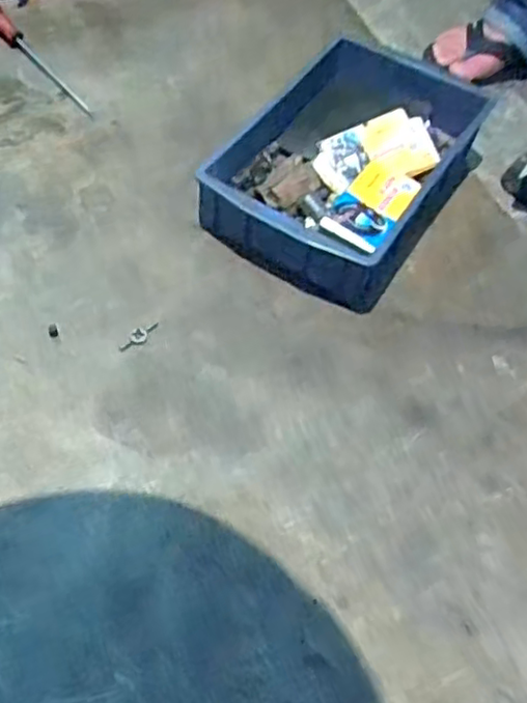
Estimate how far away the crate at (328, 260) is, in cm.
89.4
